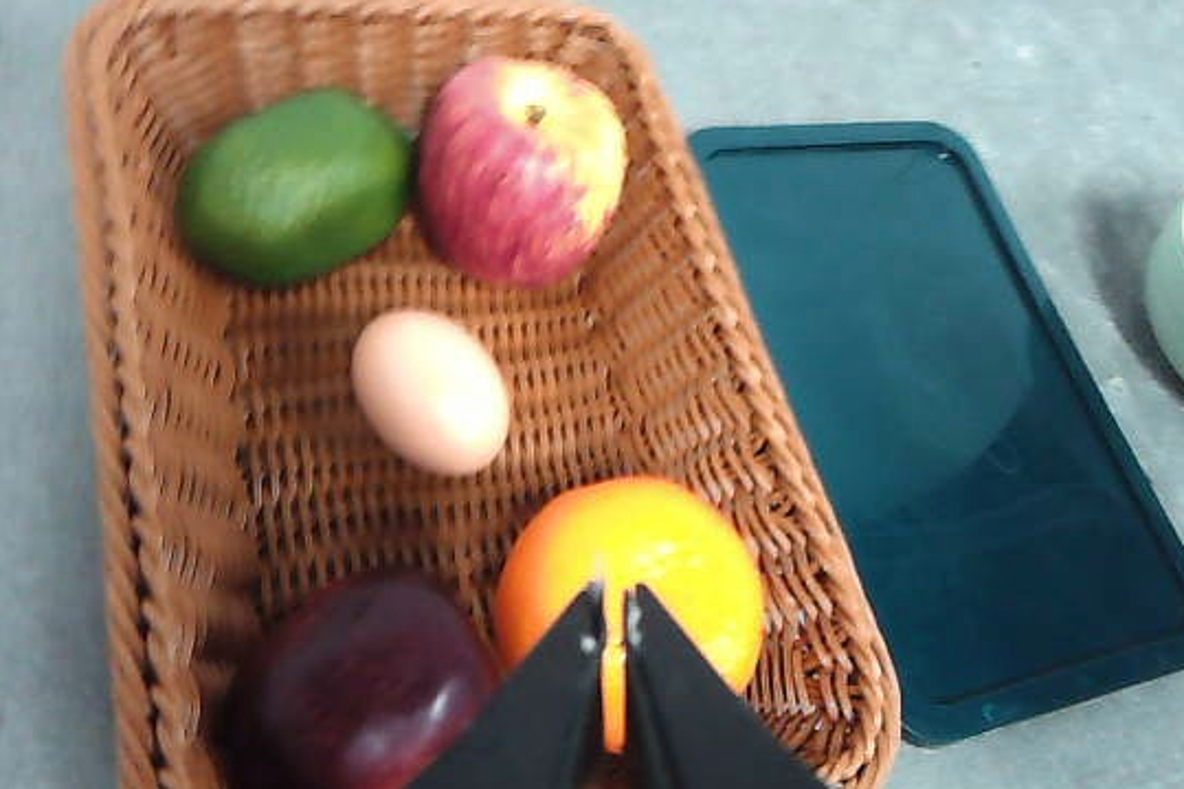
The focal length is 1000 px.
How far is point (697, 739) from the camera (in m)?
0.089
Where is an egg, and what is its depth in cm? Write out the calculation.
Pixel: (431, 394)
Edge pixels: (367, 327), (495, 454)
Apparent size = sqrt((495 - 367)^2 + (454 - 327)^2) = 180 px
True size ≈ 5.7 cm
Depth = focal length * true size / apparent size = 1000 * 5.7 / 180 = 31.7 cm
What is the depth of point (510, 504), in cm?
33.8
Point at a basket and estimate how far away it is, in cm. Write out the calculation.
Pixel: (251, 489)
Edge pixels: (97, 454), (766, 353)
Apparent size = sqrt((766 - 97)^2 + (454 - 353)^2) = 677 px
True size ≈ 19.8 cm
Depth = focal length * true size / apparent size = 1000 * 19.8 / 677 = 29.2 cm
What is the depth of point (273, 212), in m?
0.309
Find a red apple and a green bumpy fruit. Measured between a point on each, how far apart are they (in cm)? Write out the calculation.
Red apple: at (523, 137), depth ≈ 32.2 cm
Green bumpy fruit: at (299, 185), depth ≈ 31.2 cm
Gap in the image plane ≈ 7.1 cm
Depth gap = 32.2 - 31.2 = 1.0 cm
Straight-line distance = sqrt(gap in the image plane^2 + depth gap^2) = sqrt(7.1^2 + 1.0^2) = 7.2 cm
